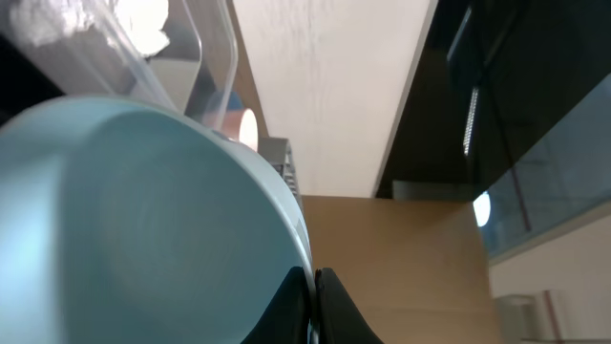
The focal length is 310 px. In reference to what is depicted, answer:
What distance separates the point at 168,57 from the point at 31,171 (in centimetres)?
22.4

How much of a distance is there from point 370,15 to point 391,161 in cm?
59.0

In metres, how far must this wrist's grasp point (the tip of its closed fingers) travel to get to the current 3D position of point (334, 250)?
1.136

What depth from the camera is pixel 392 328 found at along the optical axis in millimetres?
1076

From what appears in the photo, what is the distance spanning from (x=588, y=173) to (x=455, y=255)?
2.794 ft

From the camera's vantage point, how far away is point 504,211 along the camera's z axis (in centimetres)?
203.9

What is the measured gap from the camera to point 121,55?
0.269 m

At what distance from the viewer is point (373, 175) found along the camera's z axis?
1108 mm

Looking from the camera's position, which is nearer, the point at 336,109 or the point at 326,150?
the point at 336,109

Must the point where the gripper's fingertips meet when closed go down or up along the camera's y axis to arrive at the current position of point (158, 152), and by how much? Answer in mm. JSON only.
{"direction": "up", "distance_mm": 41}

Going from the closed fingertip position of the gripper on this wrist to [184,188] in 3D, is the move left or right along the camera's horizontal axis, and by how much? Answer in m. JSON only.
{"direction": "left", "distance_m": 0.047}

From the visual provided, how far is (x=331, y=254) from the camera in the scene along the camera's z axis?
3.902ft

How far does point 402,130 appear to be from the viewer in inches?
36.66

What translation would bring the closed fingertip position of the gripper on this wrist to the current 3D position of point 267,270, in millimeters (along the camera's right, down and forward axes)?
(-15, 5, 26)

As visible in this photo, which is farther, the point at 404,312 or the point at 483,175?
the point at 483,175

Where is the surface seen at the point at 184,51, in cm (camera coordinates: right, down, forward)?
(-11.7, -11.5, 29.2)

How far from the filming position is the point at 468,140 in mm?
1089

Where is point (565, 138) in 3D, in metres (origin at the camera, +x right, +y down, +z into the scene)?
(1.294, -0.174, 1.540)

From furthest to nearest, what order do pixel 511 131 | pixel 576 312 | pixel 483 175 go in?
pixel 576 312 > pixel 483 175 > pixel 511 131

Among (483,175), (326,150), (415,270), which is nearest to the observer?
(326,150)

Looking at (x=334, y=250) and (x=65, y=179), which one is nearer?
(x=65, y=179)

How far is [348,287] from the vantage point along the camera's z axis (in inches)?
44.73

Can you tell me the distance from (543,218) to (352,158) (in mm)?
1409

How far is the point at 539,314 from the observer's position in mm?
1791

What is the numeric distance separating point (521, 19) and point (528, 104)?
32.3 centimetres

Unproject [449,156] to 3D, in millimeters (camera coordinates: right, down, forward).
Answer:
(526, -61, 1152)

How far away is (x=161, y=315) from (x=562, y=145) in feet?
6.506
